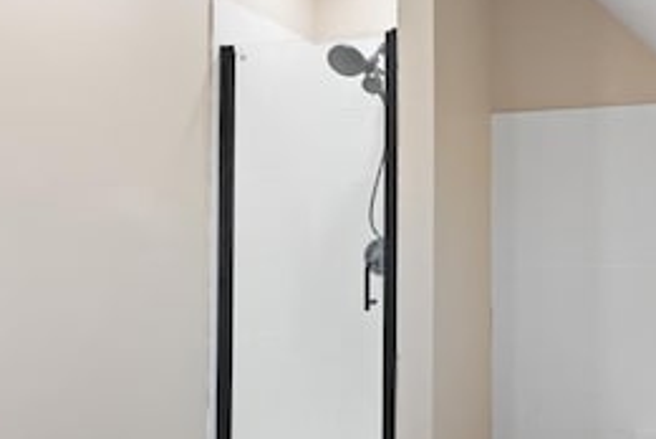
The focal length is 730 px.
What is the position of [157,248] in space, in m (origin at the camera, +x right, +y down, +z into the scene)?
(-0.57, 0.10, 2.62)

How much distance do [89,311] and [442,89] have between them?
53.8 inches

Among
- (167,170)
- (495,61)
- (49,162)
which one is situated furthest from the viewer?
(495,61)

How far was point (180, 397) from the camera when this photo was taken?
2710 millimetres

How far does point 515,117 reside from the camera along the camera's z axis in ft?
10.2

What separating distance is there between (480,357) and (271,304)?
0.90 m

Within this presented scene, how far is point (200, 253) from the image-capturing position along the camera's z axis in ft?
9.24

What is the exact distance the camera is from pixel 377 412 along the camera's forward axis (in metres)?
2.90

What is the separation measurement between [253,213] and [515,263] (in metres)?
1.13

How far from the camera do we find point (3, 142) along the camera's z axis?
2096 millimetres

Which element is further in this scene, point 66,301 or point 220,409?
point 220,409

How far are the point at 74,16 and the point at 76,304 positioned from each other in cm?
86

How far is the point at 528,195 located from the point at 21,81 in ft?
6.41

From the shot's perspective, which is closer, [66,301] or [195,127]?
[66,301]

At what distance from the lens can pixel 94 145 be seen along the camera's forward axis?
237 cm

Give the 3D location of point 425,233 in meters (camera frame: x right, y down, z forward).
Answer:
(0.34, 0.05, 2.47)

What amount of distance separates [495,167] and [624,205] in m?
0.57

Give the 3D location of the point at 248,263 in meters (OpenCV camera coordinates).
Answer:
(-0.30, 0.18, 3.00)

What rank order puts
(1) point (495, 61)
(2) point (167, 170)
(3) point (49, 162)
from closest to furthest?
(3) point (49, 162) → (2) point (167, 170) → (1) point (495, 61)

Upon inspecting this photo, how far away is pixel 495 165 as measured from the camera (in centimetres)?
314

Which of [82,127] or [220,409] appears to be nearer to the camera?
[82,127]

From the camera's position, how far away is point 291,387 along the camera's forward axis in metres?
3.16

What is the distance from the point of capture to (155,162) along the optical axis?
103 inches
